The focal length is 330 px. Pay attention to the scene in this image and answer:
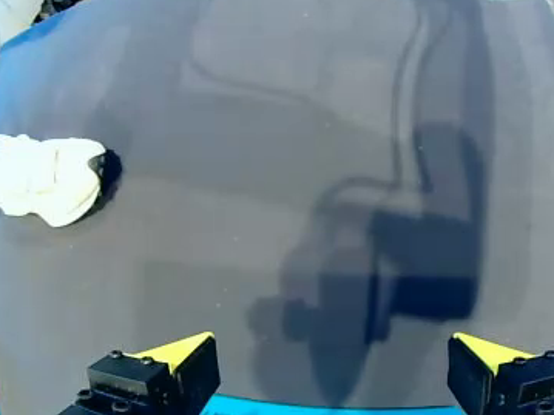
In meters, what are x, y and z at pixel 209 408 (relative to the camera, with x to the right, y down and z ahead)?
(-0.076, 0.195, 0.276)

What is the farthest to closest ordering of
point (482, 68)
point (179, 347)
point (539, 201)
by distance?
point (482, 68) → point (539, 201) → point (179, 347)

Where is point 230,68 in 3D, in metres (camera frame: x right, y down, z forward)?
(-0.065, -0.177, 0.393)

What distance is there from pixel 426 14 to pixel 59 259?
61.8cm

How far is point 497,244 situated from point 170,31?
20.84 inches

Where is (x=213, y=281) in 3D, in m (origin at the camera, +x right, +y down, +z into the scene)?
(-0.069, 0.078, 0.339)

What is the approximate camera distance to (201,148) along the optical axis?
374mm

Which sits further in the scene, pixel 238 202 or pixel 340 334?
pixel 238 202

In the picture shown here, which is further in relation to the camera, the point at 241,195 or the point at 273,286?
the point at 241,195

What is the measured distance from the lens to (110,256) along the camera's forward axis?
1.210 feet

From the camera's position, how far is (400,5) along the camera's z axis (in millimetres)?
377

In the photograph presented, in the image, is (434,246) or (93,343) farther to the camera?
(93,343)

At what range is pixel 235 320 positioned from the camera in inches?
12.85

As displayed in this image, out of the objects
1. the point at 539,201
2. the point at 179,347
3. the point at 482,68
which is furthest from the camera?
the point at 482,68

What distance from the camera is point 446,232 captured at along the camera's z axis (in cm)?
30.6

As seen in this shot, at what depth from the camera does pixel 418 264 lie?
305 millimetres

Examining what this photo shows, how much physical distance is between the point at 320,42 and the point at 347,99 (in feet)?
0.314

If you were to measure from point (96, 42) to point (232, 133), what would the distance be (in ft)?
1.187

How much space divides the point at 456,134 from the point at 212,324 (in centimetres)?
34.4

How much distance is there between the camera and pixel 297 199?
341 millimetres

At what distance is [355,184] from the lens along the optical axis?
33.4 cm

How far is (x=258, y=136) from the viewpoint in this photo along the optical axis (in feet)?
1.196

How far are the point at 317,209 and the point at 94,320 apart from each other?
315 mm
